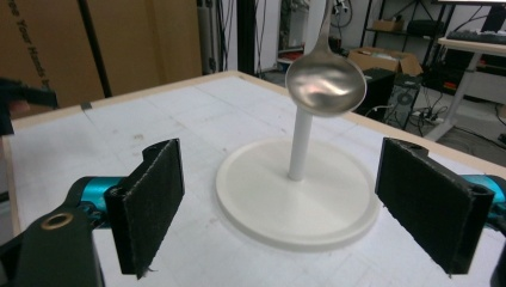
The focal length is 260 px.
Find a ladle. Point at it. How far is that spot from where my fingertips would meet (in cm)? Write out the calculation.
Where the fingertips would meet: at (273, 163), depth ~ 11.2 cm
Ladle: at (326, 80), depth ~ 22.6 cm
Forward = object depth - fingertip depth = 22.6 - 11.2 = 11.4 cm
Right of the fingertips ~ 5.6 cm
Down from the fingertips ~ -6.4 cm
Distance = sqrt(forward**2 + right**2 + down**2) = sqrt(11.4**2 + 5.6**2 + (-6.4)**2) = 14.2 cm
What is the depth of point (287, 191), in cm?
31.3
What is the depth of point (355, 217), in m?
0.278
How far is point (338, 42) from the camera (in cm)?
319.9
